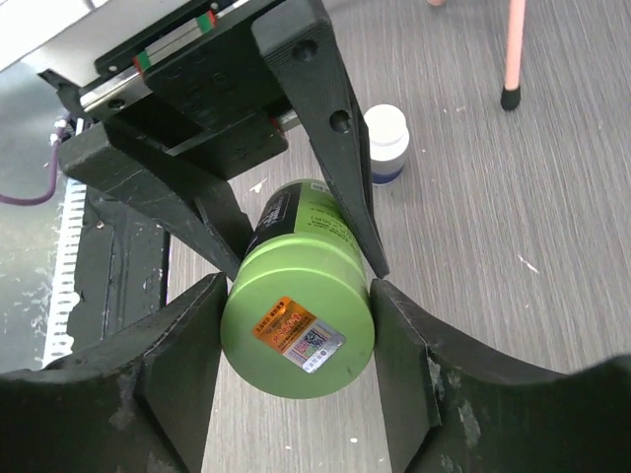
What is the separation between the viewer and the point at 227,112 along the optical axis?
0.168 meters

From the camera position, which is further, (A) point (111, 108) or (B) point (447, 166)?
(B) point (447, 166)

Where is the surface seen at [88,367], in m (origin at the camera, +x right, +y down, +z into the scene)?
(-0.038, 0.022, 0.070)

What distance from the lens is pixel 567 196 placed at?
443 mm

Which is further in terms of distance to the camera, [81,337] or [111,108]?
[81,337]

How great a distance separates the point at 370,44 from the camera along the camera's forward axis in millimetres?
523

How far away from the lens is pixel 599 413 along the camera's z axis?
1.26 inches

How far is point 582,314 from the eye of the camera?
408mm

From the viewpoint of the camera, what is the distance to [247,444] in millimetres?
402

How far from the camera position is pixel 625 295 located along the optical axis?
1.342ft

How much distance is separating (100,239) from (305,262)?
42.3cm

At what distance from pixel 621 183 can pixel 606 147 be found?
43mm

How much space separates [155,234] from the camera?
0.474m

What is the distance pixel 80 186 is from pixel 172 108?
410 mm

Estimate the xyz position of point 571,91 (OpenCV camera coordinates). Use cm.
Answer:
(28.4, -16.1, 47.7)

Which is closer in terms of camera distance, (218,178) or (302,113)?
(302,113)

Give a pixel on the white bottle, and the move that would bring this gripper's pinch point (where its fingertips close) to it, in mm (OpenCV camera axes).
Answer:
(386, 143), offset (72, -102, 240)

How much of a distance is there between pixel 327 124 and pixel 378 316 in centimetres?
7.8
